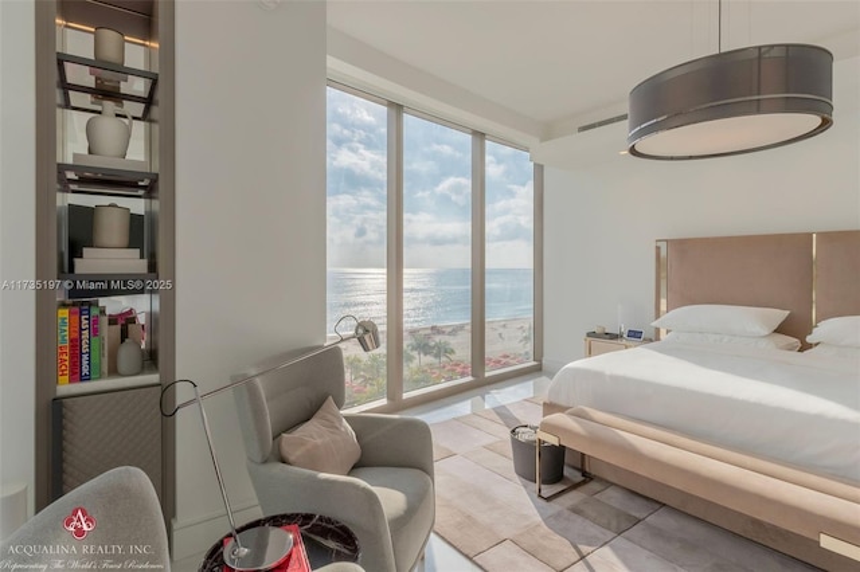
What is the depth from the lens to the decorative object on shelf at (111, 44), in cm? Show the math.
Edge pixels: (108, 28), (108, 62)
Real span parallel to the image plane: about 14.2 cm
Apparent span = 62 - 28 = 34 px
Focal length: about 420 px
Distance from the camera = focal length * real span / apparent span = 420 * 14.2 / 34 = 175.4 cm
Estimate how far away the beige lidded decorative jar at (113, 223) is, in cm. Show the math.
Edge pixels: (111, 203), (111, 248)
Real span parallel to the image plane: about 18.8 cm
Apparent span = 248 - 203 = 45 px
Distance from the camera = focal length * real span / apparent span = 420 * 18.8 / 45 = 175.5 cm
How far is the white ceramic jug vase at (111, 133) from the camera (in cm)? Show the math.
Edge pixels: (108, 100), (108, 158)
Real span parallel to the image plane: about 23.6 cm
Apparent span = 158 - 100 = 58 px
Distance from the camera = focal length * real span / apparent span = 420 * 23.6 / 58 = 170.9 cm
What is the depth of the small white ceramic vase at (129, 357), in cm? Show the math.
Edge pixels: (129, 338), (129, 375)
Real span parallel to the image plane: about 16.1 cm
Apparent span = 375 - 338 = 37 px
Distance from the camera = focal length * real span / apparent span = 420 * 16.1 / 37 = 182.8 cm
